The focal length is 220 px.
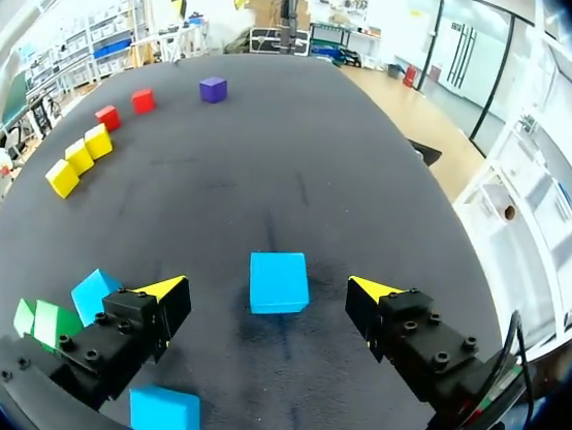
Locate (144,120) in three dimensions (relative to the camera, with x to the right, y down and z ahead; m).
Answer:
(-0.203, -0.134, 0.244)

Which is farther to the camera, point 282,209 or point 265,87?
point 265,87

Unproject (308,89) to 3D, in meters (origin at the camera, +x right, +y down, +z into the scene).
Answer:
(0.042, -0.221, 0.339)

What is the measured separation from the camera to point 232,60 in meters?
0.432

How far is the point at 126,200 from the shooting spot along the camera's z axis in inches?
6.38

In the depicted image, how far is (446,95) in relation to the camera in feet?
8.435

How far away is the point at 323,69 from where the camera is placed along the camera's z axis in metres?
0.440

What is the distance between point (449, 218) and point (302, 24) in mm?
3696

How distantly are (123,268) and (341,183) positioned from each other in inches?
7.94

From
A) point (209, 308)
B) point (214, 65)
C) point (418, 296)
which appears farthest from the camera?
point (214, 65)

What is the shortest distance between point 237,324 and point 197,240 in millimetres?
67

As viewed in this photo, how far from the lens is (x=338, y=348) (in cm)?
11.6

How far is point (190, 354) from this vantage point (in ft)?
0.338

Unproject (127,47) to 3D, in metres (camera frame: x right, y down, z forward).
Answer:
(-2.847, -3.015, 2.238)

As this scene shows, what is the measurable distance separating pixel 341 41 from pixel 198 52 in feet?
8.591

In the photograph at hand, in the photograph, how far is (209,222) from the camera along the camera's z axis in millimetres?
161

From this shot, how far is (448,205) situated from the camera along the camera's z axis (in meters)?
0.206

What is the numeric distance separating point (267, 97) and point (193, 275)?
10.97 inches

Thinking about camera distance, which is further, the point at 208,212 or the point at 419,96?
the point at 419,96

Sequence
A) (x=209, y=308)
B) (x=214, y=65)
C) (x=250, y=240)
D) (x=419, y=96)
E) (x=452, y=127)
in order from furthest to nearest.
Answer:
(x=419, y=96), (x=452, y=127), (x=214, y=65), (x=250, y=240), (x=209, y=308)

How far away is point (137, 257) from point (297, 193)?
14.2 centimetres

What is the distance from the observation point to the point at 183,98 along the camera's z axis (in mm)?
286
